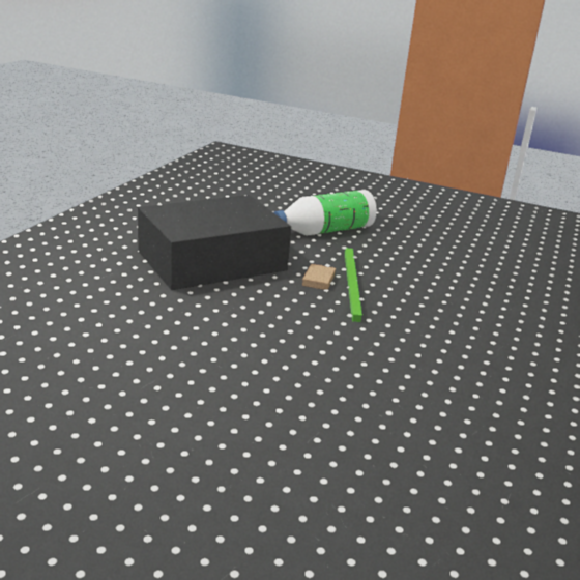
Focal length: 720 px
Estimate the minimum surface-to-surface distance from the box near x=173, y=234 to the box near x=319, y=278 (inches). 1.3 inches.
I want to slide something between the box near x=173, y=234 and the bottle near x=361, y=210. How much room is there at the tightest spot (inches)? 1.7 inches.
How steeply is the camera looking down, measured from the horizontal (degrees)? 27 degrees.
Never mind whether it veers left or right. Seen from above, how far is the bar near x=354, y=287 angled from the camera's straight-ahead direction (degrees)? 1 degree.
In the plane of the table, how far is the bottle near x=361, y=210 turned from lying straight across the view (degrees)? 30 degrees.
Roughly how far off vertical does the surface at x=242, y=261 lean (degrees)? 0 degrees.
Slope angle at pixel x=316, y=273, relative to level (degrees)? 0 degrees.
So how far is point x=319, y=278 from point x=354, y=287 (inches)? 2.2 inches.
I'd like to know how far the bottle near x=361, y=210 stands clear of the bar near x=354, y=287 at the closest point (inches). 2.7 inches.
